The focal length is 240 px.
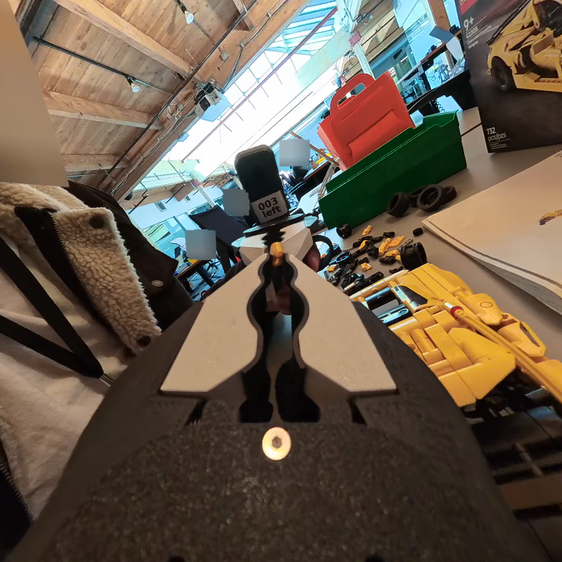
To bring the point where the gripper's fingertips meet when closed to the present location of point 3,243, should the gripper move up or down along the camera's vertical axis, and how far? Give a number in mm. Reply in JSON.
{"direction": "up", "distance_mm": 21}

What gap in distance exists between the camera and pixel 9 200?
234 mm

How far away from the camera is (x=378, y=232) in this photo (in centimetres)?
45.6

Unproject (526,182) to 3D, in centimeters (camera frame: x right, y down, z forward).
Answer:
(30.7, -12.3, 29.4)

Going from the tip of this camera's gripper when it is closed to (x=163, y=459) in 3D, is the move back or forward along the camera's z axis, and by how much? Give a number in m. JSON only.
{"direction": "back", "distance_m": 0.105}

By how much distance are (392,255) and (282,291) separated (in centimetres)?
18.9

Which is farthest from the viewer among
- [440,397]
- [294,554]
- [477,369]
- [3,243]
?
[3,243]

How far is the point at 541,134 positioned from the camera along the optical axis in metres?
0.34

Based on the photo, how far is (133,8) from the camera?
280.1cm

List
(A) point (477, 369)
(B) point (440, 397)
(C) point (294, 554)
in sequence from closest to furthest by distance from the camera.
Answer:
(C) point (294, 554) → (B) point (440, 397) → (A) point (477, 369)

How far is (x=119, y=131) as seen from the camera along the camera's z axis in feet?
13.92

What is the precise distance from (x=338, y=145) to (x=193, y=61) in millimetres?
4764

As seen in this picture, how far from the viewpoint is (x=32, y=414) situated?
194 mm

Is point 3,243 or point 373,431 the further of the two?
point 3,243

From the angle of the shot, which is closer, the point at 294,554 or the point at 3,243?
the point at 294,554

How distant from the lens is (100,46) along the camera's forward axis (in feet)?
9.50

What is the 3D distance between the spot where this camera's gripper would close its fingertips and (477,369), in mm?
113

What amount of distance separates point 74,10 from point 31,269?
359.0 centimetres

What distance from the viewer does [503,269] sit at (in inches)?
7.98

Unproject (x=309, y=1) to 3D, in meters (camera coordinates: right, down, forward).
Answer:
(0.464, -4.542, 3.833)

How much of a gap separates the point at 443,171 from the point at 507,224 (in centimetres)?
26.1

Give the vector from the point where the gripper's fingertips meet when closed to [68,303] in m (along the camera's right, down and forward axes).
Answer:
(-0.230, 0.039, 0.104)

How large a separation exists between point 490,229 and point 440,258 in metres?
0.06

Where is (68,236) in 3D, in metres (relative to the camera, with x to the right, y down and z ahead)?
(-0.227, -0.048, 0.251)

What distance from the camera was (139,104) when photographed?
13.467ft

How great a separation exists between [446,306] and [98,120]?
488.4 cm
